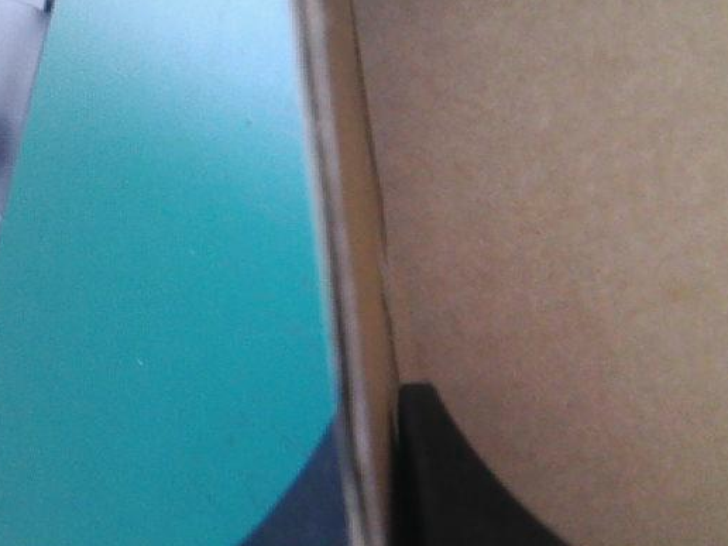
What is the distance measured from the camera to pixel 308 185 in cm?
34.3

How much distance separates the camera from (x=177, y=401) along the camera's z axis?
15.84 inches

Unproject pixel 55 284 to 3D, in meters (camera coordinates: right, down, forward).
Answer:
(-0.196, 0.007, 0.454)

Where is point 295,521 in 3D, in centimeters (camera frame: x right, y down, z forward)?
(-0.8, 2.8, 7.9)

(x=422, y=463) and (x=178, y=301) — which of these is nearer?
(x=422, y=463)

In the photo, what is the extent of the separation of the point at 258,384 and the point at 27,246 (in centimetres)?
20.8

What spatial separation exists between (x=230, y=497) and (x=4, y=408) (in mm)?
208

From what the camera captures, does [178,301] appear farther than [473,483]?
Yes

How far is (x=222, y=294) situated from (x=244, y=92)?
107 millimetres

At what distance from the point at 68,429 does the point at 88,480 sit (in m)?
0.035

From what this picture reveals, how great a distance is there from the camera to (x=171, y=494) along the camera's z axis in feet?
1.345

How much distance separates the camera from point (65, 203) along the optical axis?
0.443 m

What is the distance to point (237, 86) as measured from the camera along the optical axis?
363 mm

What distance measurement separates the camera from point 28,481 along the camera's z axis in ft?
1.588

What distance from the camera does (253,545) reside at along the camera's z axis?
74 mm

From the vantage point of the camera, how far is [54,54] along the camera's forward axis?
0.439 meters

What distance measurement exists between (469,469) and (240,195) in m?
0.296

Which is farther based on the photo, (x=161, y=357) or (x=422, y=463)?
(x=161, y=357)

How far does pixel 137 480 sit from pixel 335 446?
36.8 cm

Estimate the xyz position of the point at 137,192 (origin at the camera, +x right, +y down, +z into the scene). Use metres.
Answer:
(-0.131, -0.047, 0.409)

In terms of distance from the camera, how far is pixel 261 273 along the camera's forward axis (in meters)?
0.362
